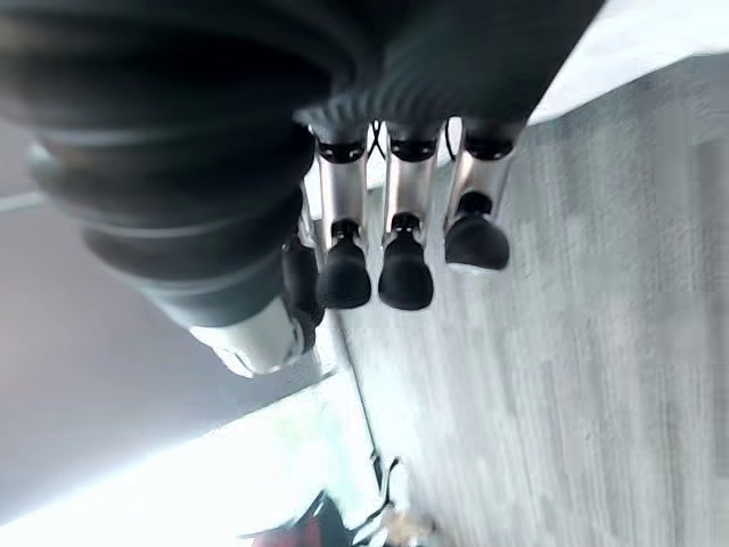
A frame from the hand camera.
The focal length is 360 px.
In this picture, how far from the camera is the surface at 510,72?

77 millimetres

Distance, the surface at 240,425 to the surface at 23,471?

772 millimetres

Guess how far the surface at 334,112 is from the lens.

88 millimetres

